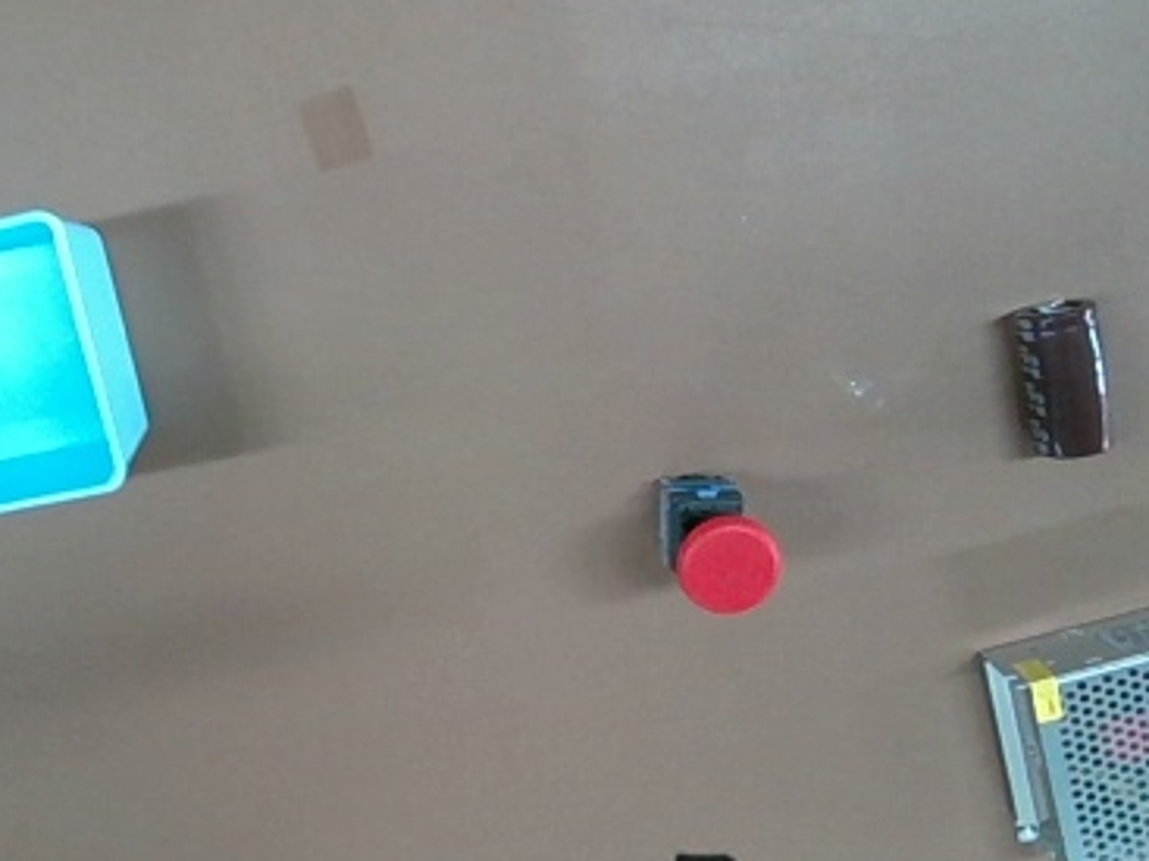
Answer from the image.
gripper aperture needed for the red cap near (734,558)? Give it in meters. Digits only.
0.04

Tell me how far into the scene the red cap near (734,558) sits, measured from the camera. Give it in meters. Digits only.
0.46

